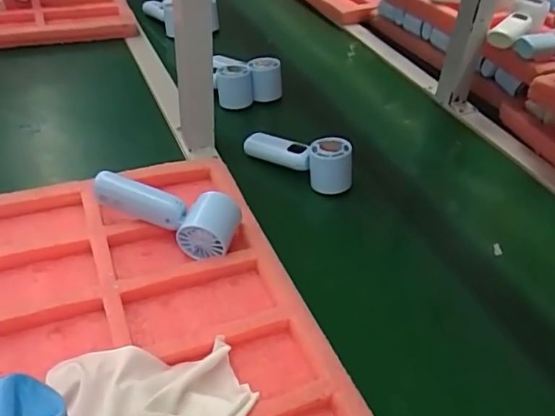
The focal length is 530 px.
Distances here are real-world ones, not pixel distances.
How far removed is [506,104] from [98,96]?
679 millimetres

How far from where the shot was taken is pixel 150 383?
1.388ft

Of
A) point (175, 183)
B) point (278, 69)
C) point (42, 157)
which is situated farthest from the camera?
point (278, 69)

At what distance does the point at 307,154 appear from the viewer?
0.685m

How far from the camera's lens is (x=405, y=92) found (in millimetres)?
1053

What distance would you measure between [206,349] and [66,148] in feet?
1.399

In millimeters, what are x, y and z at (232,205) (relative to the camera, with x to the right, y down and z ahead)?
(-47, -3, 555)

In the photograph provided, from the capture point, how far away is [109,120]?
85.3 cm

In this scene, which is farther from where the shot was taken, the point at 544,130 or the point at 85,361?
the point at 544,130

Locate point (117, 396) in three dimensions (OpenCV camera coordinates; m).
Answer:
(-0.125, 0.148, 0.414)

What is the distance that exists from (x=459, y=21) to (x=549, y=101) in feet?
0.595

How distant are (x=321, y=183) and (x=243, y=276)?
7.91 inches

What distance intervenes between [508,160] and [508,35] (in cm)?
19.4

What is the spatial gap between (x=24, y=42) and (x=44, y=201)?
503mm

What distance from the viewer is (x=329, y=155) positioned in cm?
66.2

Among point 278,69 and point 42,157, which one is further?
point 278,69

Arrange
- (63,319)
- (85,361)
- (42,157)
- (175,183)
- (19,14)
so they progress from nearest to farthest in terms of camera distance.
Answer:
1. (85,361)
2. (63,319)
3. (175,183)
4. (42,157)
5. (19,14)

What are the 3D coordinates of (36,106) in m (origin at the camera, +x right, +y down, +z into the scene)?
(-0.382, -0.161, 0.839)

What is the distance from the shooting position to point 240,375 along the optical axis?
462mm

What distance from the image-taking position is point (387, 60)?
1059 millimetres

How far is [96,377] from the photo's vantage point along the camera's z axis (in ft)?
1.406

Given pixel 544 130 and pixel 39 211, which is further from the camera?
pixel 544 130

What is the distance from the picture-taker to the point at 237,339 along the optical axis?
0.474m
